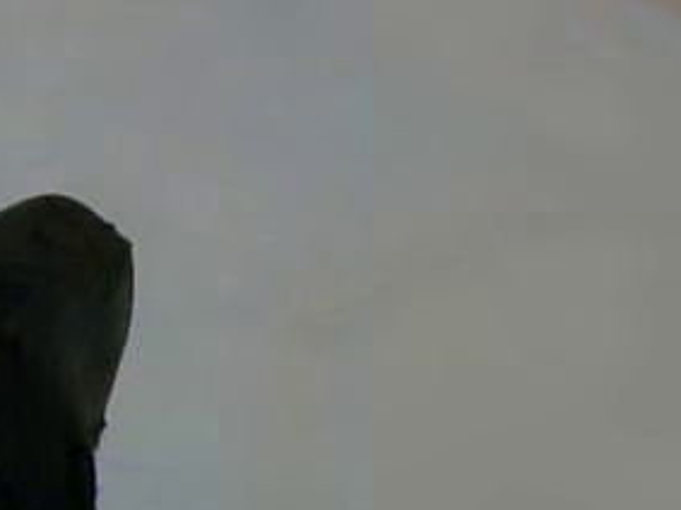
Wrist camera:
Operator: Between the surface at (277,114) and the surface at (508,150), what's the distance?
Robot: About 7.0 cm.
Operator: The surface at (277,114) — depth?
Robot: About 29.4 cm.
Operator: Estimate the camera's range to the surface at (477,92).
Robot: About 30.0 cm.
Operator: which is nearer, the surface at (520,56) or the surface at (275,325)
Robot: The surface at (275,325).
